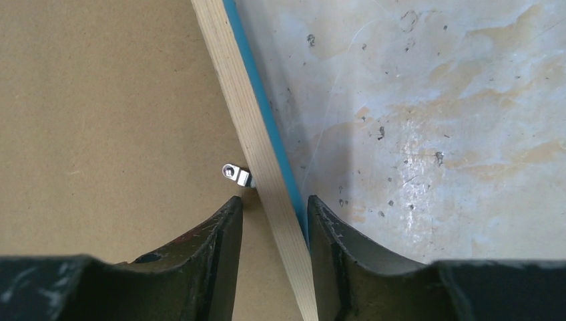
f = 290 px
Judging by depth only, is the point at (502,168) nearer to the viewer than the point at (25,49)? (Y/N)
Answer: Y
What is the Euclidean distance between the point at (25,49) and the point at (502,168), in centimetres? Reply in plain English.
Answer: I get 26.4 cm.
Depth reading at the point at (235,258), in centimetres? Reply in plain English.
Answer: Close to 11.6 cm.
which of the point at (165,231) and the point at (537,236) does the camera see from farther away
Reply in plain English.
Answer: I think the point at (165,231).
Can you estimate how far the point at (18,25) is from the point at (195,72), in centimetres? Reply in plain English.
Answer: That's roughly 10.8 cm.
